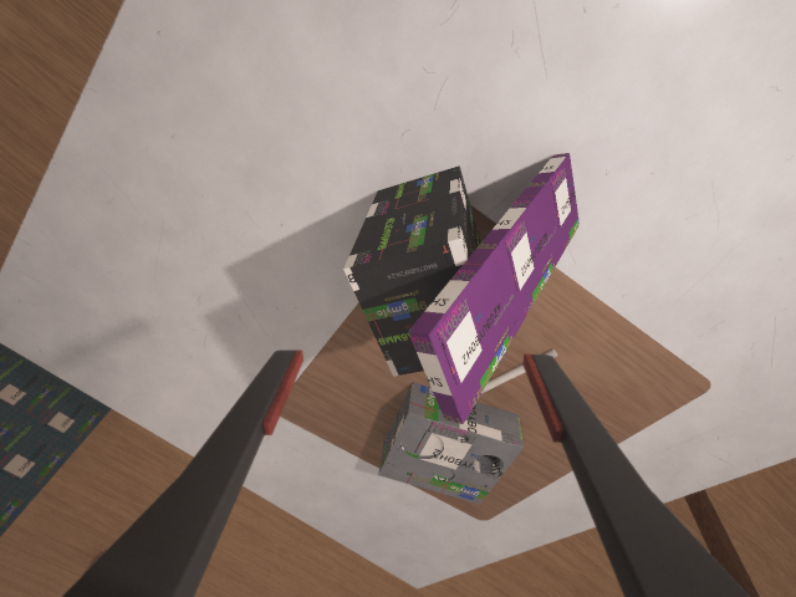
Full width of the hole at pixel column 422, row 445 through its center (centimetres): 5
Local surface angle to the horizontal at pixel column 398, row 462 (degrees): 0
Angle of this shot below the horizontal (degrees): 56
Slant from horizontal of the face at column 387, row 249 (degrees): 90
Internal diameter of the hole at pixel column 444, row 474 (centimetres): 3
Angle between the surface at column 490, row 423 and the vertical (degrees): 0
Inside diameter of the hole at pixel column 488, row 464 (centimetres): 4
